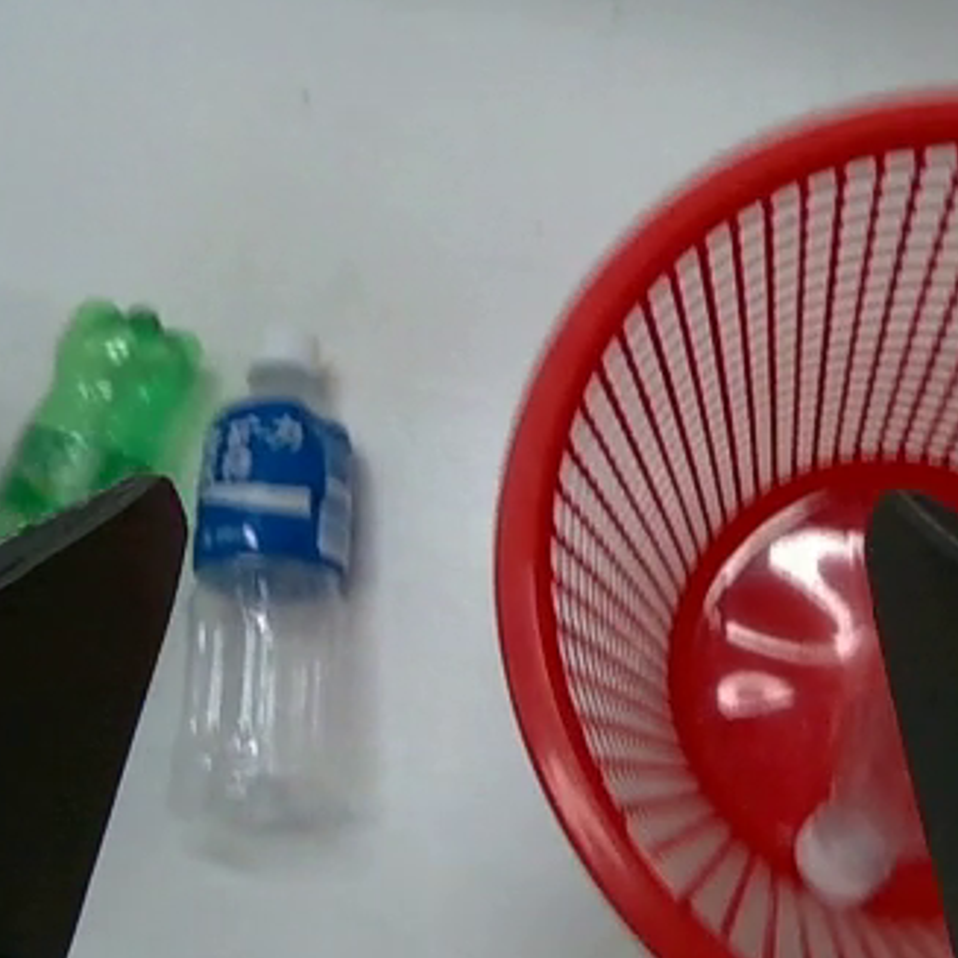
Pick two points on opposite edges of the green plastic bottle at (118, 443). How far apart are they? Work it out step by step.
Real span ≈ 6.5 cm
Edge pixels: (37, 408), (174, 468)
Span in the image = √((174 − 37)² + (468 − 408)²) = 150 px
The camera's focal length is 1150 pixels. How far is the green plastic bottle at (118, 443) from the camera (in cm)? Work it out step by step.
Depth = focal length × real span / span in the image = 1150 × 6.5 / 150 = 49.8 cm
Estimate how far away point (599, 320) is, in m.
0.301
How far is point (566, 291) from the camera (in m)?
0.552
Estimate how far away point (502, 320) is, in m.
0.550
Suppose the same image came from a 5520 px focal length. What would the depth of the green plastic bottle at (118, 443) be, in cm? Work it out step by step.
Depth = focal length × real span / span in the image = 5520 × 6.5 / 150 = 239.2 cm
